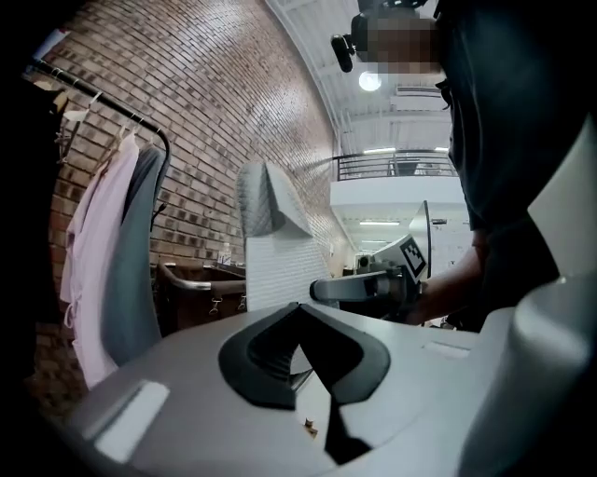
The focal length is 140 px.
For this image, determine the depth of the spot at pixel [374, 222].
In camera coordinates, the spot at pixel [374, 222] has a depth of 381 cm.

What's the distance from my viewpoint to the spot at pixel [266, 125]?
Seen from the camera, the spot at pixel [266, 125] lies at a depth of 113 cm.

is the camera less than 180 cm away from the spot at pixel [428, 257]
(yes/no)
Yes

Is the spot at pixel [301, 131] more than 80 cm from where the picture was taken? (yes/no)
Yes

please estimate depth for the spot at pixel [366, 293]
From where the picture was taken, the spot at pixel [366, 293] is about 15 cm away.

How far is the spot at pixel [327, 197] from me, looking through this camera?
Measured from the camera, the spot at pixel [327, 197] is 301 cm away.

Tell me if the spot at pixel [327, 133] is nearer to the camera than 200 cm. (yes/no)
No

